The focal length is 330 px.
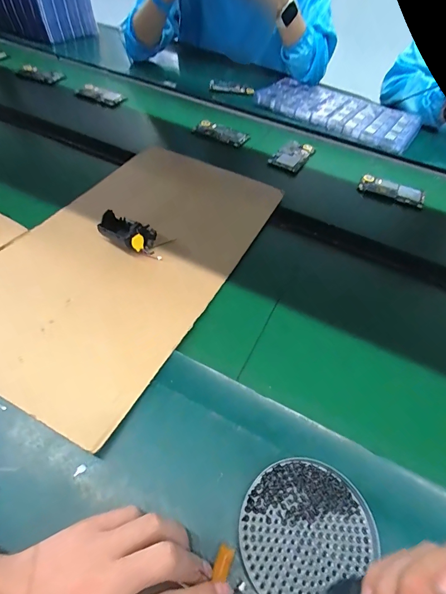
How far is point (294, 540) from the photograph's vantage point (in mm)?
282

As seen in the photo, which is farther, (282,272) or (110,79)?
(110,79)

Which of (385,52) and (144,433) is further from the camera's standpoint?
(385,52)

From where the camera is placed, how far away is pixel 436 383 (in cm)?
40.6

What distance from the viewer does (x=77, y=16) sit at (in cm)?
93.1

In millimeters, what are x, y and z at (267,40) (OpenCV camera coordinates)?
(113, -657, 851)

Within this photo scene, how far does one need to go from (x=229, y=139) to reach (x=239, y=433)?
60.6 cm

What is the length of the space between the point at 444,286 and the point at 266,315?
0.964 ft

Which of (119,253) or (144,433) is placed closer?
(144,433)

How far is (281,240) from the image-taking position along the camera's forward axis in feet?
1.764

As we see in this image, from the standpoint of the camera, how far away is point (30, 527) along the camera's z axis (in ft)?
0.954

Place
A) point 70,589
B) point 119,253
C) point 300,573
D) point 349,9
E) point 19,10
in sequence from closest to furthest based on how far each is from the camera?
point 70,589, point 300,573, point 119,253, point 19,10, point 349,9

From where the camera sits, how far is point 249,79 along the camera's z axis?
95.1 centimetres

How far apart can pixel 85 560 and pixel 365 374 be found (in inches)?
13.82

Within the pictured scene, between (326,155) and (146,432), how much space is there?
2.145ft

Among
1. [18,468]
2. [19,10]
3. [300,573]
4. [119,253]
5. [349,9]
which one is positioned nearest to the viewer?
[300,573]

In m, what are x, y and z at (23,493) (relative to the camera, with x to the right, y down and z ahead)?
(-0.184, 0.181, 0.305)

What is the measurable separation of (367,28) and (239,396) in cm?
201.4

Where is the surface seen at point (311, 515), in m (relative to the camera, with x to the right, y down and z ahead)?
(0.078, 0.193, 0.292)

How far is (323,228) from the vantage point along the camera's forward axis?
555mm

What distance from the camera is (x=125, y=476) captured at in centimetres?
31.7

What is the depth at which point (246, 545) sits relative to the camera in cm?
27.8

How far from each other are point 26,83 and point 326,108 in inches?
32.16
